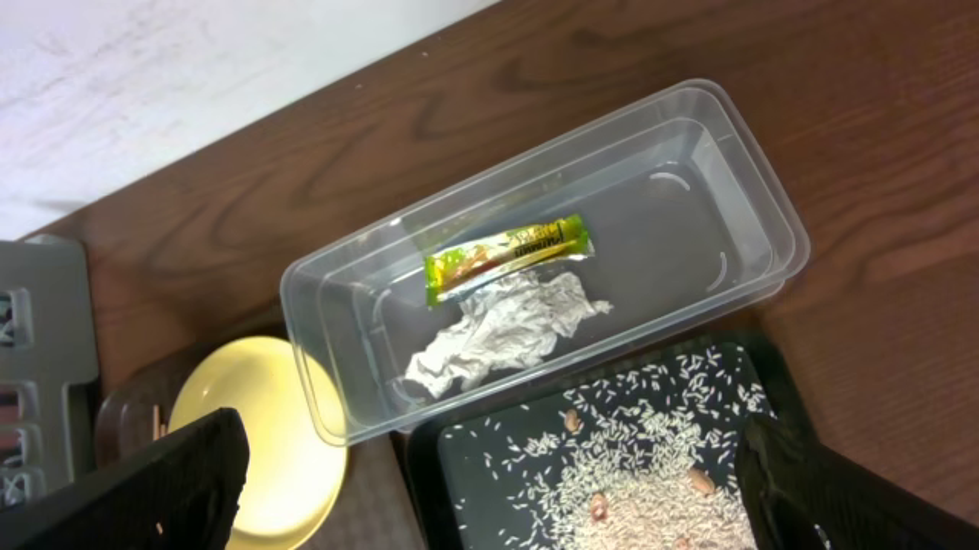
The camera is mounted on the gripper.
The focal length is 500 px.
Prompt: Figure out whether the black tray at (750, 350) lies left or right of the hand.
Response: Right

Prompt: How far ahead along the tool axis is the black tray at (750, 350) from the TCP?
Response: 22.9 cm

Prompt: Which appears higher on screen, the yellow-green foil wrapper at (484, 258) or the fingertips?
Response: The yellow-green foil wrapper at (484, 258)

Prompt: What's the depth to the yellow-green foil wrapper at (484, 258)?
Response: 39.3 cm

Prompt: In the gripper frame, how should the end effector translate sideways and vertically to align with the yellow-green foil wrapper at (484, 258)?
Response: 0.3 cm left, 8.2 cm down

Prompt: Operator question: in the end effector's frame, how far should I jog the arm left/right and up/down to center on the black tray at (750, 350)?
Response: 18.9 cm right, 12.7 cm down

